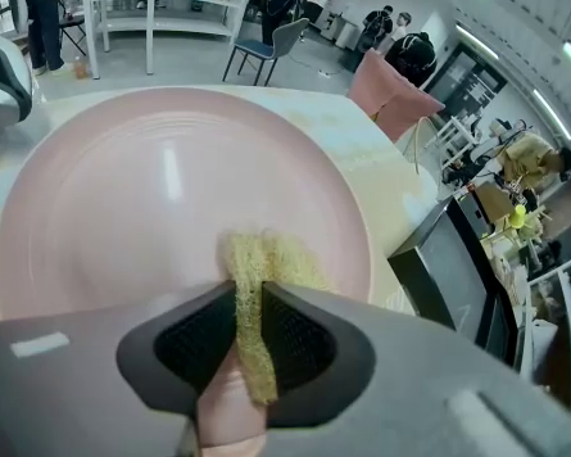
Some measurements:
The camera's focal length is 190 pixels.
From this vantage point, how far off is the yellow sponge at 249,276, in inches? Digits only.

4.4

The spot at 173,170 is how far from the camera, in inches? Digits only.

5.3

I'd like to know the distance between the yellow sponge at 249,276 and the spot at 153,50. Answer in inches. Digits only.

105.1

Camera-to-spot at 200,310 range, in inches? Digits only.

3.0

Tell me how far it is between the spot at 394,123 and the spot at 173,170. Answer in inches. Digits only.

62.3

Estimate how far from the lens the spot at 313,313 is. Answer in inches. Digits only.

3.0

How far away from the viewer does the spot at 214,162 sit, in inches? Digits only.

6.0

